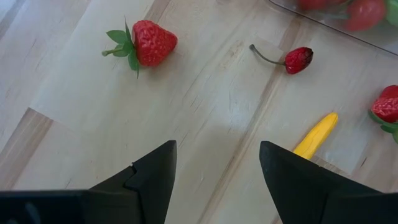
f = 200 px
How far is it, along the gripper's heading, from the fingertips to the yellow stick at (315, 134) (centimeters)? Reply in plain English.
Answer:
To be level with the yellow stick at (315, 134), the gripper must still advance 5.2 cm.
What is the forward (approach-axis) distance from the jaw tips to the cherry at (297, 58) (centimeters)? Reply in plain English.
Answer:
Along the gripper's pointing direction, the cherry at (297, 58) lies ahead of the fingertips by 6.5 cm.
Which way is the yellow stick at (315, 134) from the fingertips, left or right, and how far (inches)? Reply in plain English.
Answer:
The left/right gap between the gripper fingers and the yellow stick at (315, 134) measures 3.3 in right.
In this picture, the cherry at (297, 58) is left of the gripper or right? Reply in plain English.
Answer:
From the hand's current position, the cherry at (297, 58) is to the right.
